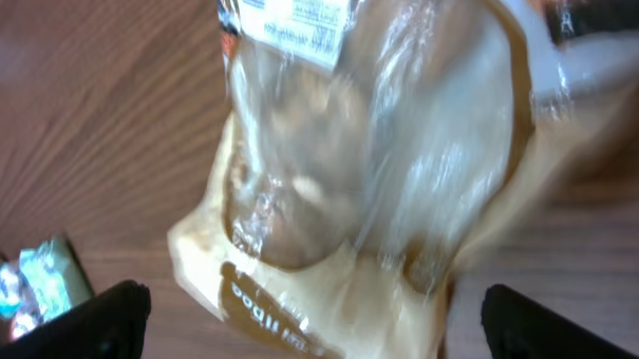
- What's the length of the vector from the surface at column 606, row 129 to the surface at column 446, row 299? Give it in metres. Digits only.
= 0.086
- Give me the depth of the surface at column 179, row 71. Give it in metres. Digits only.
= 0.189
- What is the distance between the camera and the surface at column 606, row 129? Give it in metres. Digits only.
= 0.102
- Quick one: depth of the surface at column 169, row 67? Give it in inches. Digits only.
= 7.6
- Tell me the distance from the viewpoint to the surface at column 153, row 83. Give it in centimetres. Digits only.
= 20.3
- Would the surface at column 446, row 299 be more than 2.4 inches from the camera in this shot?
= yes
